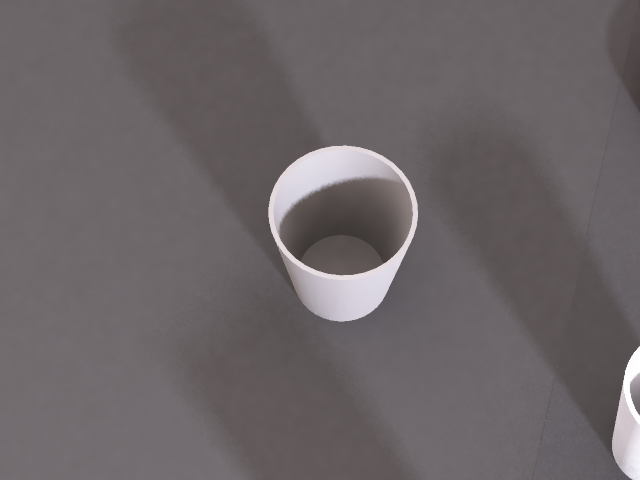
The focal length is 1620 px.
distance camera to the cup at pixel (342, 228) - 41 inches
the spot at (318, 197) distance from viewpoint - 40 inches
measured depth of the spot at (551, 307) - 41 inches
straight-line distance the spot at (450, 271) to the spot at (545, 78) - 6 inches
